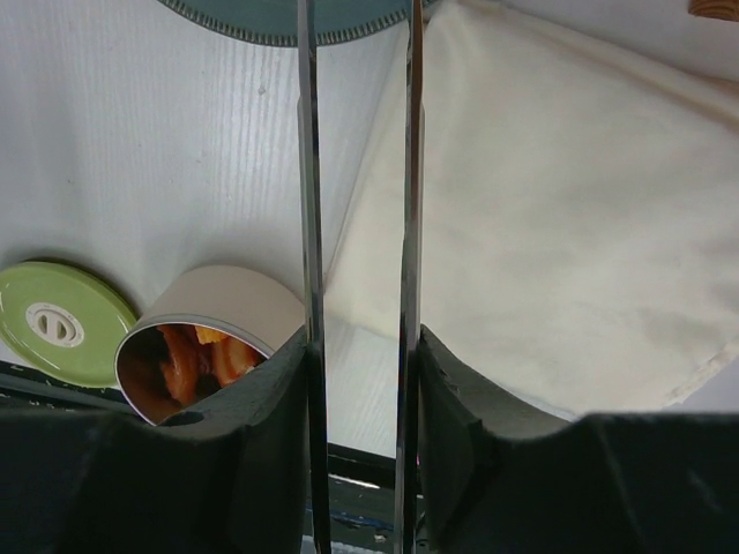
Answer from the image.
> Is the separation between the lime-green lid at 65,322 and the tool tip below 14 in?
Yes.
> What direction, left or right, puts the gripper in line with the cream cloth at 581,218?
Right.
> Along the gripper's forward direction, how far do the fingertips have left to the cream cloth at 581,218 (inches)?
About 3.5 in.
